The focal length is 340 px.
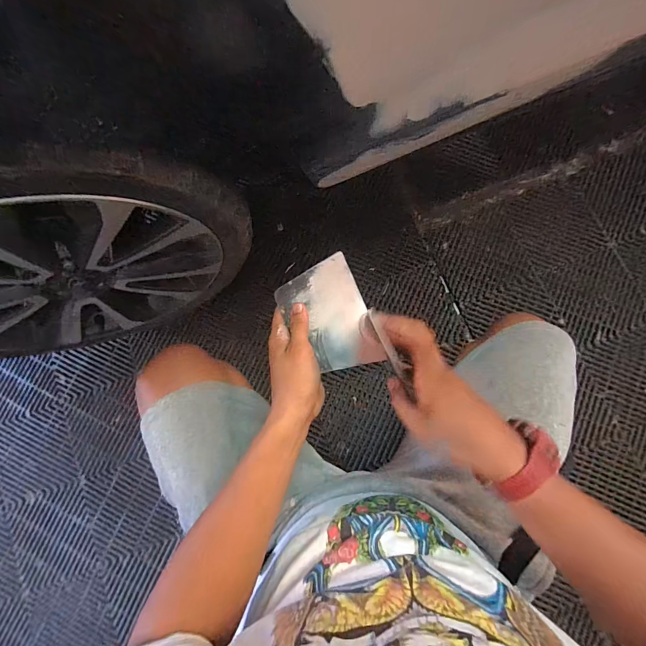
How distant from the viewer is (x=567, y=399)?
48.7 centimetres

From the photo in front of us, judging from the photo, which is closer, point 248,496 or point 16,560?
point 248,496

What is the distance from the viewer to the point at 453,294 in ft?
2.793

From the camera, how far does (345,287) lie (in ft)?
1.384

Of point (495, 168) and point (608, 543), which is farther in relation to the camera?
point (495, 168)

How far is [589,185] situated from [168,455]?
111.1 centimetres

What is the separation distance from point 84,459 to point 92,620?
1.169 ft

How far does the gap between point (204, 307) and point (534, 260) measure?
0.846 meters

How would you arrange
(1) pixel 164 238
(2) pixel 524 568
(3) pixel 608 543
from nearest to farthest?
1. (3) pixel 608 543
2. (2) pixel 524 568
3. (1) pixel 164 238

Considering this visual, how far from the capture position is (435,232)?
87.4 centimetres

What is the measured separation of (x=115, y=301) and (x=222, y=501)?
1.738 feet

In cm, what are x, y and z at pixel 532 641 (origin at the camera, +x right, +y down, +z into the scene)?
(15.5, 23.6, 25.4)

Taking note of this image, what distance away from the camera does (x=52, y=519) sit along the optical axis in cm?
84.1

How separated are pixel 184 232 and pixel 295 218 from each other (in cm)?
36.8

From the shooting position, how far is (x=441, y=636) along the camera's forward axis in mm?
232

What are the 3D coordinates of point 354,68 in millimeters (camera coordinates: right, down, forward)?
(51, -414, 560)

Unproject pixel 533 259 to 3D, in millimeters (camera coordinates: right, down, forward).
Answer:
(522, -157, 850)

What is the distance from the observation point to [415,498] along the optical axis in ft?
1.450

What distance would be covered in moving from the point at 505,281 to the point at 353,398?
0.472m

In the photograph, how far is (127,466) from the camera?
848mm

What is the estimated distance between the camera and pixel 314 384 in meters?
0.380

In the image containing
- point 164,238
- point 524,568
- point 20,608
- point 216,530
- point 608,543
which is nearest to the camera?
point 608,543
